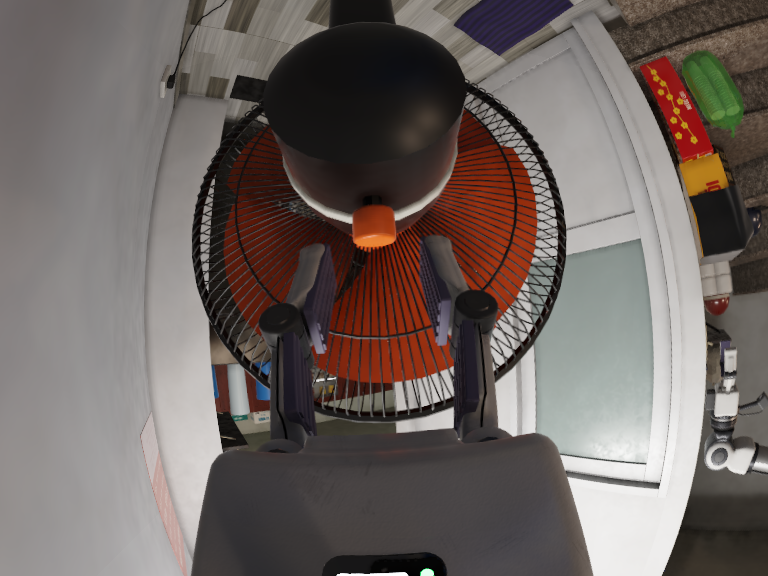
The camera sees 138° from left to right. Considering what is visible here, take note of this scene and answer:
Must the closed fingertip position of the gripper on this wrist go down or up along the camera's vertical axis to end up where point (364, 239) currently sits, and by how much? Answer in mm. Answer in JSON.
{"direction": "up", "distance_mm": 20}

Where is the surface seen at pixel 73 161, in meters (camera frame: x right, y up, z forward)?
(-0.421, 0.171, 0.259)

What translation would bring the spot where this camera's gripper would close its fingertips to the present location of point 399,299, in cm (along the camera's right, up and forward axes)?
(1.5, -1.3, 11.8)

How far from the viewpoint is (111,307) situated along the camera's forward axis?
1.753 feet

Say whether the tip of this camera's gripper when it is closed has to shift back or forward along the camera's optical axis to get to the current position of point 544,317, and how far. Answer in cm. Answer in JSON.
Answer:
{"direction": "forward", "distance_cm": 17.2}

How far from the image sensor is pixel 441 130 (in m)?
0.129

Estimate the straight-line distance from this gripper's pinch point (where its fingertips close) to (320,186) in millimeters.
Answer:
62

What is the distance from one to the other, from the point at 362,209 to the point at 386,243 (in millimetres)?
23

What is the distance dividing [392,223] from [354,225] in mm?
19

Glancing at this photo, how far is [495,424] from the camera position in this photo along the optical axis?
2.98 inches

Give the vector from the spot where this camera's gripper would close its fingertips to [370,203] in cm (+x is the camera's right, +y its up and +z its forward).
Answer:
(-0.4, 4.0, 2.2)

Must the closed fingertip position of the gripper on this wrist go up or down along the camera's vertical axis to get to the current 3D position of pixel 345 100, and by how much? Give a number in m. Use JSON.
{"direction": "up", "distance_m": 0.075}

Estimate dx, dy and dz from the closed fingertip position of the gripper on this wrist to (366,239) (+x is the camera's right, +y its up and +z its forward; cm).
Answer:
(-0.6, 2.0, 1.8)

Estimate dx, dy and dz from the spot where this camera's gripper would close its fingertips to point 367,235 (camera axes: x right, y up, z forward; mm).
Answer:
(-5, 22, 15)

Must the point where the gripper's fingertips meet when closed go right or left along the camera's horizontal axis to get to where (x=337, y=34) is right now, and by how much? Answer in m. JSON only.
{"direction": "left", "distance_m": 0.020}

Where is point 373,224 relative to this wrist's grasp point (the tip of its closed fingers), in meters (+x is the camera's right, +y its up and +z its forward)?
(-0.002, 0.027, 0.014)

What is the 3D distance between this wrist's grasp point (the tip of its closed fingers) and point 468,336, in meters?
0.056

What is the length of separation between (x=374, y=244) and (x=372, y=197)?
0.080 ft

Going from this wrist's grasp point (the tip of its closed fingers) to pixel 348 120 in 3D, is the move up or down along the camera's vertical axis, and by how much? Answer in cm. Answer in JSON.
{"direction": "up", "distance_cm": 6.7}

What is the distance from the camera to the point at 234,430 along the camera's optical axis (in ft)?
4.849
